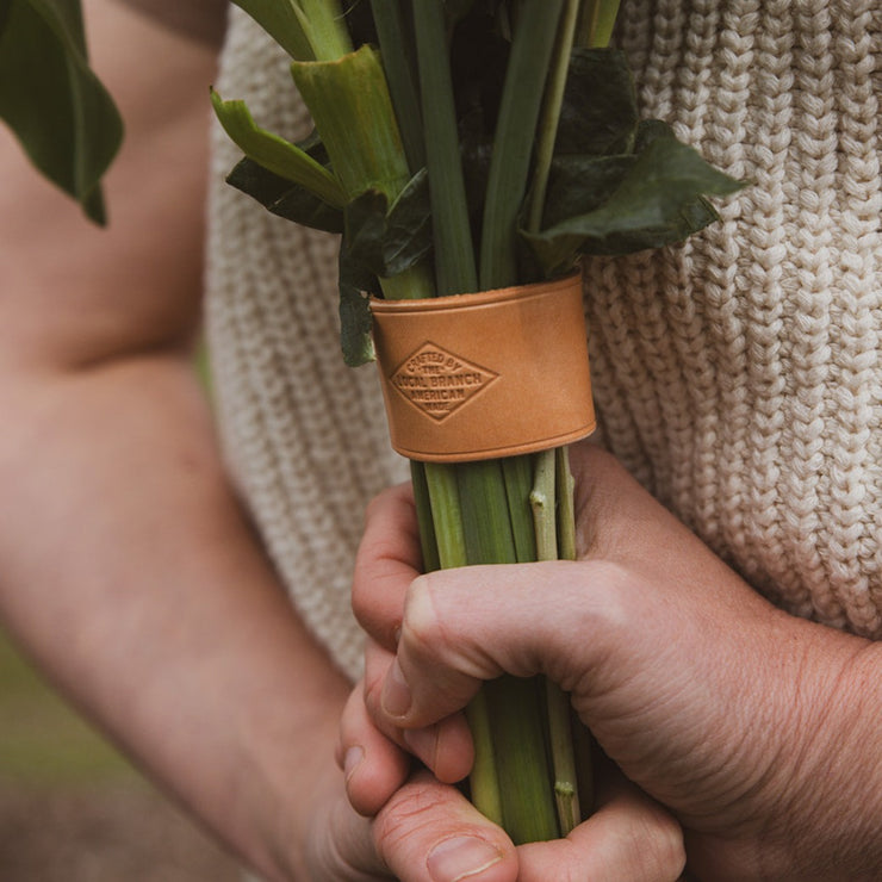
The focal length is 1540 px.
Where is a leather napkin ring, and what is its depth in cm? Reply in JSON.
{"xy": [485, 372], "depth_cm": 36.9}
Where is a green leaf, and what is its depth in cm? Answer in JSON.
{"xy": [640, 204], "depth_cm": 34.2}
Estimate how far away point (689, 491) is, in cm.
44.3
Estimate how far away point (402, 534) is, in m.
0.432
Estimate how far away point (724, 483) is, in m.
0.427
